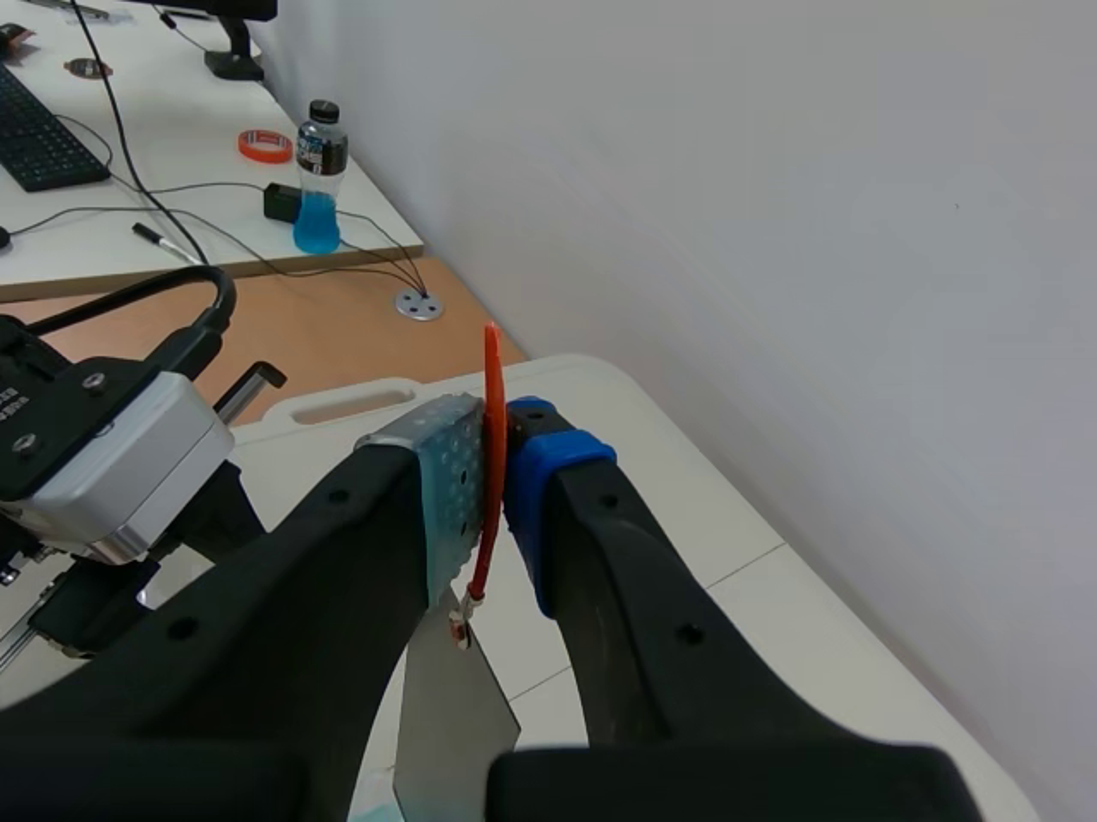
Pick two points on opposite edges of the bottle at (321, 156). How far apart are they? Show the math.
Physical span ≈ 22.5 cm
Opposite edges: (318, 253), (324, 102)
Span in pixels = √((324 - 318)² + (253 - 102)²) = 151 px
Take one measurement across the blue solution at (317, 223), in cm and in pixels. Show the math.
Physical span ≈ 9.0 cm
Opposite edges: (317, 192), (317, 252)
Span in pixels = 252 - 192 = 60 px
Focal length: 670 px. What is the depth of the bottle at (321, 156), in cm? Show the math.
Depth = focal length × physical span / span in pixels = 670 × 22.5 / 151 = 99.8 cm
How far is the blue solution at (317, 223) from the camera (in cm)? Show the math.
Depth = focal length × physical span / span in pixels = 670 × 9.0 / 60 = 100.5 cm
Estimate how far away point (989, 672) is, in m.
0.578
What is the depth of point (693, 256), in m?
0.729
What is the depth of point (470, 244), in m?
1.064
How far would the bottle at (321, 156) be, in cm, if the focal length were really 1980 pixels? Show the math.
Depth = focal length × physical span / span in pixels = 1980 × 22.5 / 151 = 295.0 cm
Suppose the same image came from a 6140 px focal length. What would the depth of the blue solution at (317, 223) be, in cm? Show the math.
Depth = focal length × physical span / span in pixels = 6140 × 9.0 / 60 = 921.0 cm
